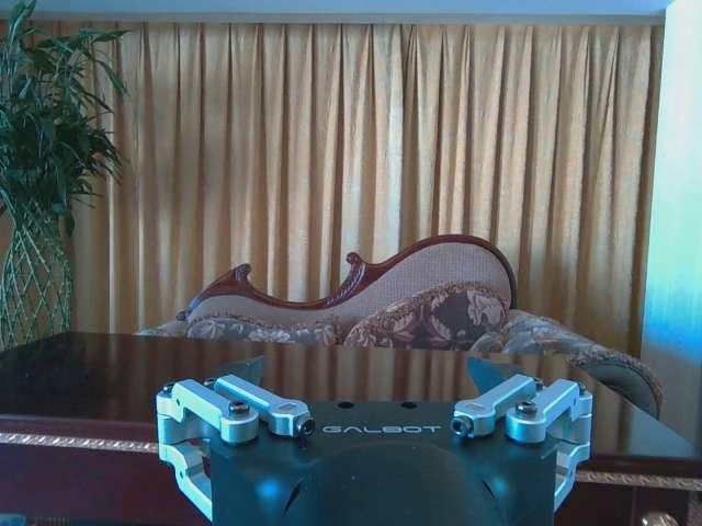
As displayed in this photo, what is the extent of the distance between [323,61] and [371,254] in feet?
4.05

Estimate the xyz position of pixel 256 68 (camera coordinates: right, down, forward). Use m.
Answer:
(-0.563, -1.235, 2.672)

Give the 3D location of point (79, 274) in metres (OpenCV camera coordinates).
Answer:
(-1.754, 0.058, 2.803)

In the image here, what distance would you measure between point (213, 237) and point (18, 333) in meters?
1.14

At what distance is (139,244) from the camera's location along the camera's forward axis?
2788mm

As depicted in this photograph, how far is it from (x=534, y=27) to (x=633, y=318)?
6.157 feet

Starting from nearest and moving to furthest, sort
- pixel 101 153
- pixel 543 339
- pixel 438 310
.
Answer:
pixel 543 339 → pixel 438 310 → pixel 101 153

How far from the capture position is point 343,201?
8.815ft

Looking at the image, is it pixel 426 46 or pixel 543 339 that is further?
pixel 426 46

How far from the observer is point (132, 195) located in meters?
2.77

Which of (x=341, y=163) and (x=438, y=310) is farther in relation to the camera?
(x=341, y=163)

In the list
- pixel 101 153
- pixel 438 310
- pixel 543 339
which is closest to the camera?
pixel 543 339

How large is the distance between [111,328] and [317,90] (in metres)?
2.03

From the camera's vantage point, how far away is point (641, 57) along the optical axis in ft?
8.42

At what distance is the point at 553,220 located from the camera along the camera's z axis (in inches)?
105.06

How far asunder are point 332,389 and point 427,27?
2585mm

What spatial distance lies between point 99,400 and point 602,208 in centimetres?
284.3

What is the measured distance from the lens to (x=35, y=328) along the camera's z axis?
2.12m

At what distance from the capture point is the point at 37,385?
0.70 m

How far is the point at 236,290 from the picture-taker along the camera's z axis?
2204 millimetres

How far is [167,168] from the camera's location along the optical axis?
275.1 cm

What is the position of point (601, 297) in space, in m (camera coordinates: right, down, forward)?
(1.594, 0.199, 2.666)
